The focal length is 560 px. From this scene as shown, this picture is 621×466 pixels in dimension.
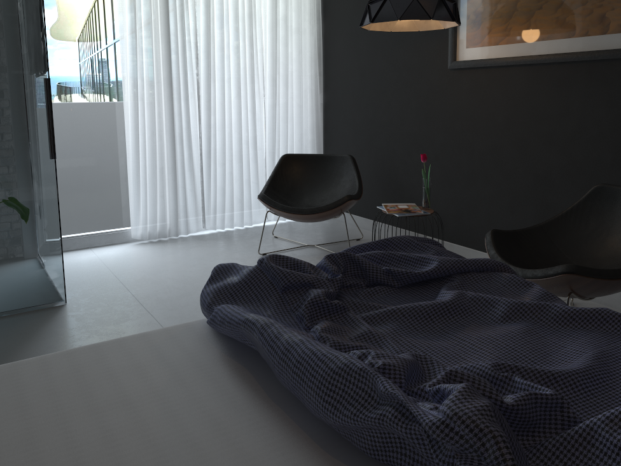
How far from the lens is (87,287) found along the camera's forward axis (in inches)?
139

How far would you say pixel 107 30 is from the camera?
13.8ft

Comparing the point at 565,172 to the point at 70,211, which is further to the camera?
the point at 70,211

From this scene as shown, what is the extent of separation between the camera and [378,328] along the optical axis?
5.20ft

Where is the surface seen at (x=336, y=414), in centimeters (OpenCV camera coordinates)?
(5, 34, 111)

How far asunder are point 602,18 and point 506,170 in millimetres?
1050

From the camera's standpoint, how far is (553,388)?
1.27 m

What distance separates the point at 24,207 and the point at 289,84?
2.90 m

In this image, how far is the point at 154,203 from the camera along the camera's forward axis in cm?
454

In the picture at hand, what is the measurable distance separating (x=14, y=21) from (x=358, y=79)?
8.96 ft

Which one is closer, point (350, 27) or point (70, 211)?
point (70, 211)

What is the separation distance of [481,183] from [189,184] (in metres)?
2.35

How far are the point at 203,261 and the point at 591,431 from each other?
128 inches

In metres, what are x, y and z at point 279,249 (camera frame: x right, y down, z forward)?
(-0.24, 0.13, 4.32)

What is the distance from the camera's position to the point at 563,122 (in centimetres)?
318

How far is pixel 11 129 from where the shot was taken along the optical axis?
291 cm

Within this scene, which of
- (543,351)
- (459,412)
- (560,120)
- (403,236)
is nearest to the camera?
(459,412)

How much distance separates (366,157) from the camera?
478cm

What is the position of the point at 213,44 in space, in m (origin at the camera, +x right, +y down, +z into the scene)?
(-0.80, -1.55, 4.53)

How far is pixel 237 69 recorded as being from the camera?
4.67 m

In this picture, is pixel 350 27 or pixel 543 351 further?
pixel 350 27

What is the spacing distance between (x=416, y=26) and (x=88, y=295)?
8.66ft

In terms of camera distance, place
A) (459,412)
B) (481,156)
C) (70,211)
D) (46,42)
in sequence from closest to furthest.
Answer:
(459,412)
(46,42)
(481,156)
(70,211)
